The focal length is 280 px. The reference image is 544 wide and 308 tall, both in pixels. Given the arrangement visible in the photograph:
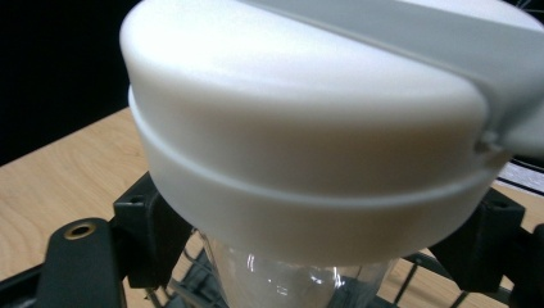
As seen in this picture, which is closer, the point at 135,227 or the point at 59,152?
the point at 135,227

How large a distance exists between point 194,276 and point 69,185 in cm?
24.0

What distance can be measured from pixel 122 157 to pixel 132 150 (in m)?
0.018

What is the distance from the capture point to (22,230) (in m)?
0.305

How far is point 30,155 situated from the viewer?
0.408 meters

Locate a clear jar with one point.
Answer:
(282, 284)

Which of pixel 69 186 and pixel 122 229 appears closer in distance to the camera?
pixel 122 229

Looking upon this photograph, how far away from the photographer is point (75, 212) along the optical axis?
321 millimetres

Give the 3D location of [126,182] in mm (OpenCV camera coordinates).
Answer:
(-187, 36, 360)

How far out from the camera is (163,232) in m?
0.073

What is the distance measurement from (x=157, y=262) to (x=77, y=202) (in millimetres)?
336

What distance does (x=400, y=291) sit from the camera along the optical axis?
0.780 ft

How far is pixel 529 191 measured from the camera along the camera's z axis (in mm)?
340

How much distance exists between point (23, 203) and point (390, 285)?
1.377 feet

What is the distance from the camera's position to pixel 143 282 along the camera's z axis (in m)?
0.071

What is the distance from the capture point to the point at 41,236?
0.296 m

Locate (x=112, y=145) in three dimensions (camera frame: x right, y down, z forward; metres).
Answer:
(-0.244, -0.014, 0.426)

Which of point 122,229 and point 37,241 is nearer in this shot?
point 122,229
